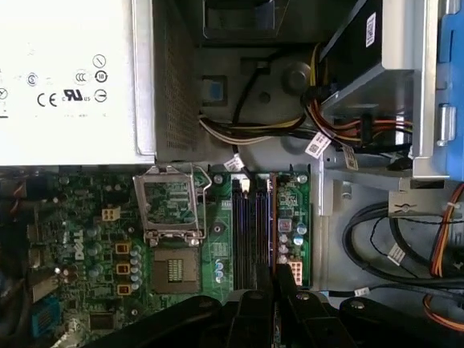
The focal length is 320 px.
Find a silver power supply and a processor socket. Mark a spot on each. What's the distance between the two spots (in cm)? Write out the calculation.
Silver power supply: at (65, 70), depth ≈ 12.5 cm
Processor socket: at (175, 272), depth ≈ 27.8 cm
Offset in the image plane ≈ 12.1 cm
Depth offset = 27.8 - 12.5 = 15.3 cm
Straight-line distance = √(offset in the image plane² + depth offset²) = √(12.1² + 15.3²) = 19.5 cm
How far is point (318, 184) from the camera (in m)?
0.282
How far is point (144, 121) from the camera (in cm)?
12.8
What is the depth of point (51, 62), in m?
0.125
